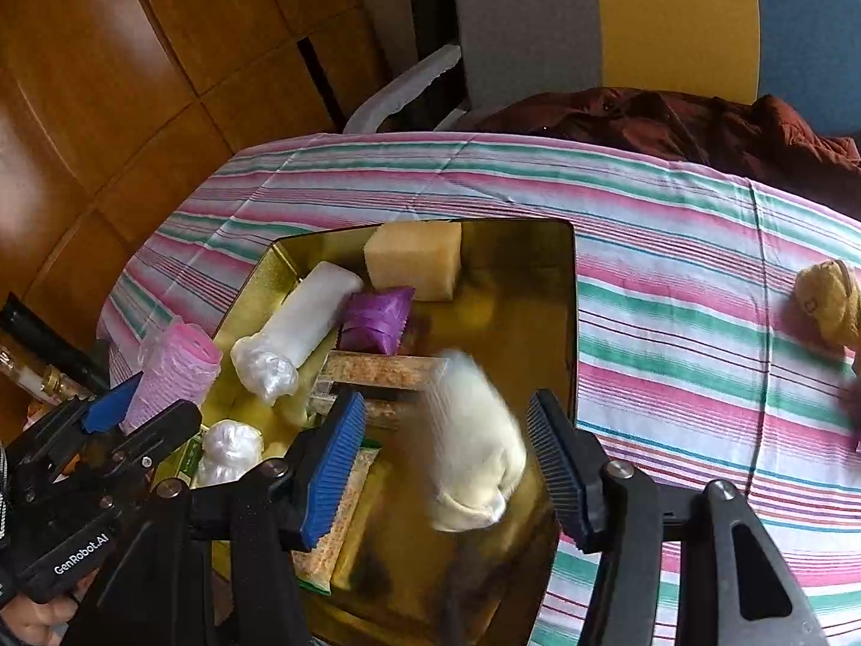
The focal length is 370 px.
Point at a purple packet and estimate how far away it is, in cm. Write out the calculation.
Location: (378, 319)
Opposite edges: (342, 314), (406, 323)
Size in pixels = sqrt((406 - 342)^2 + (323 - 314)^2) = 65 px
Real size ≈ 4.8 cm
Distance = focal length * real size / size in pixels = 370 * 4.8 / 65 = 27.3 cm
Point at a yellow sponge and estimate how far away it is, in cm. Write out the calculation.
Location: (414, 262)
Opposite edges: (365, 261), (461, 261)
Size in pixels = 461 - 365 = 96 px
Real size ≈ 7.0 cm
Distance = focal length * real size / size in pixels = 370 * 7.0 / 96 = 27.0 cm
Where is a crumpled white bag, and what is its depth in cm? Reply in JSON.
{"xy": [230, 449], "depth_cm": 19.7}
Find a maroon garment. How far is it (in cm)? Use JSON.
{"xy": [725, 129], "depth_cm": 45.4}
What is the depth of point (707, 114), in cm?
49.4
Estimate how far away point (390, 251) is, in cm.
26.2
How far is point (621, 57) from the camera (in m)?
0.596
